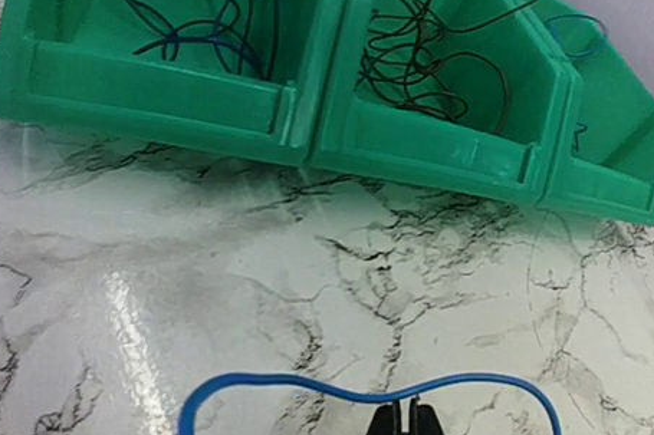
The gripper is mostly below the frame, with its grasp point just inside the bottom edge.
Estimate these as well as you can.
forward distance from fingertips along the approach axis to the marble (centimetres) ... 5.1
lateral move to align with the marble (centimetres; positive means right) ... -9.7
